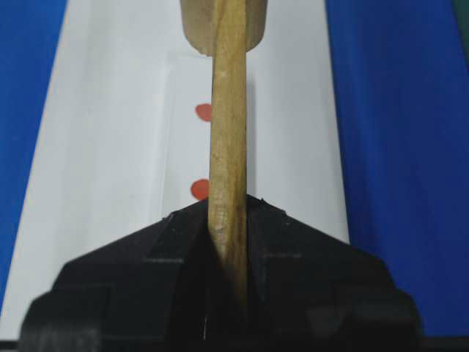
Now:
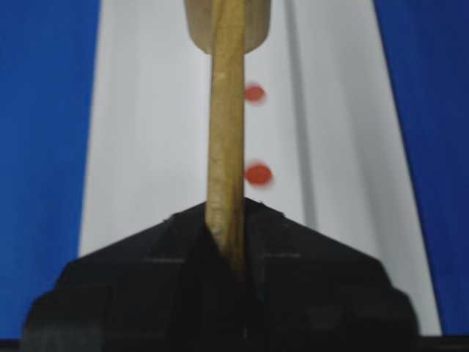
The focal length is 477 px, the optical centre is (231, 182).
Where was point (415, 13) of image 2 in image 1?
[380, 107]
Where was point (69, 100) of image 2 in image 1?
[9, 174]
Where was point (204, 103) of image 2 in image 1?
[157, 189]
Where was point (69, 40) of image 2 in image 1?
[16, 106]
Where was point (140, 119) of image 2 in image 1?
[86, 203]
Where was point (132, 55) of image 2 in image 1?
[84, 128]
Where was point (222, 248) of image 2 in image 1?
moved
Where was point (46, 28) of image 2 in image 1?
out of view
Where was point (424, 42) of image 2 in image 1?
[386, 139]
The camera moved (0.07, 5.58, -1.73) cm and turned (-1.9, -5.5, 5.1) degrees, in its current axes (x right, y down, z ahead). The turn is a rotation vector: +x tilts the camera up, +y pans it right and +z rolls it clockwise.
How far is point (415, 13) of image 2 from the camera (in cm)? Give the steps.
Match in image 1: (380, 107)
Lens distortion: small
Without the rotation = (380, 107) rotated by (1.9, 5.5, -5.1) degrees = (425, 72)
Shift in y = 72 - 13 = 59 px
Pixels from centre = 72 - 182 = -110 px
Depth = (focal length · move down - pixels from centre · move ahead) / shift = (477 · 5.58 - (-110) · (-1.73)) / 59 = (2661.66 - 190.3) / 59 = 2471.36 / 59 = 41.9 cm
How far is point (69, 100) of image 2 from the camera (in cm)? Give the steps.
Match in image 1: (9, 174)
Lens distortion: small
Without the rotation = (9, 174) rotated by (1.9, 5.5, -5.1) degrees = (62, 176)
Shift in y = 176 - 100 = 76 px
Pixels from centre = 176 - 182 = -6 px
Depth = (focal length · move down - pixels from centre · move ahead) / shift = (477 · 5.58 - (-6) · (-1.73)) / 76 = (2661.66 - 10.38) / 76 = 2651.28 / 76 = 34.9 cm
